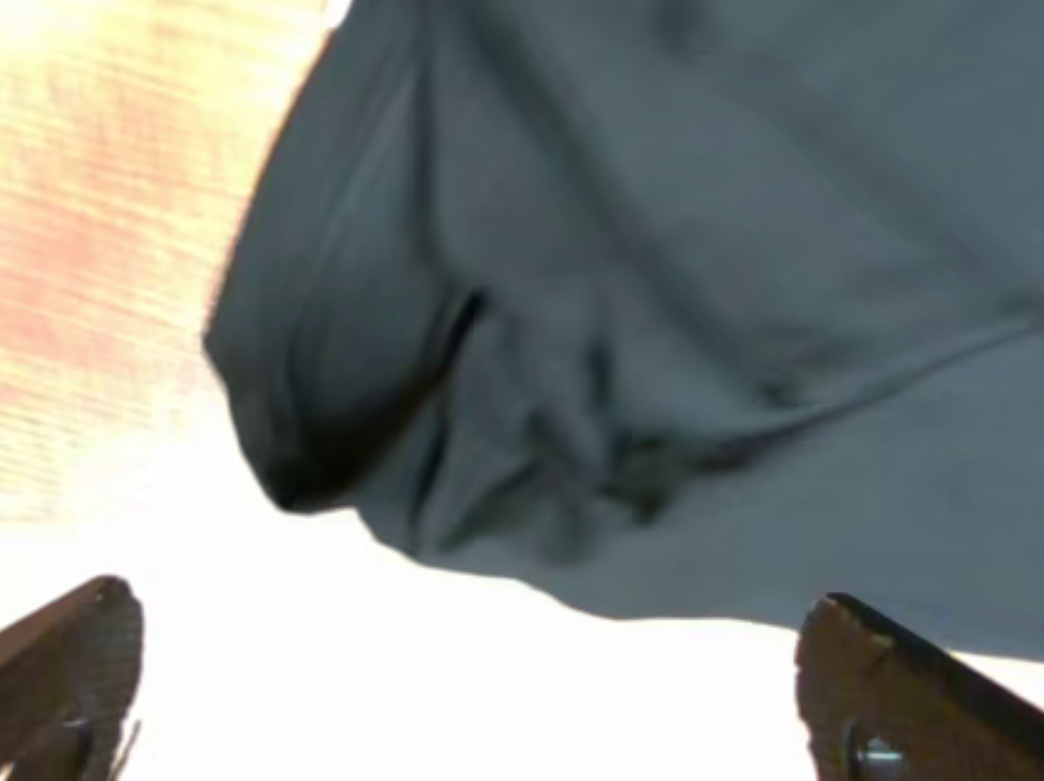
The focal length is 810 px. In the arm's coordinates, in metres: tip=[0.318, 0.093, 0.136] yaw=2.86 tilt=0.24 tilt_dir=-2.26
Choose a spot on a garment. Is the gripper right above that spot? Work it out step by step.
Garment: at (740, 311)
Where the gripper would land: (426, 340)
Gap right in the picture ≈ 0.091 m
Gap up in the picture ≈ 0.008 m
Picture right, in the arm's axes = (cos(yaw), sin(yaw)) = (cos(2.86), sin(2.86)) = (-0.961, 0.278)
Picture up, in the arm's axes = (-sin(yaw), cos(yaw)) = (-0.278, -0.961)
Move = gap right × picture right + gap up × picture up = 0.091 × (-0.961, 0.278) + 0.008 × (-0.278, -0.961) = (-0.090, 0.018) m
Target = tip + move = (0.318, 0.093) + (-0.090, 0.018) = (0.228, 0.111) m
Distance to move = √((-0.090)² + 0.018²) = 0.092 m
Lined up (within 0.02 m)? 0.092 ≥ 0.02, so no
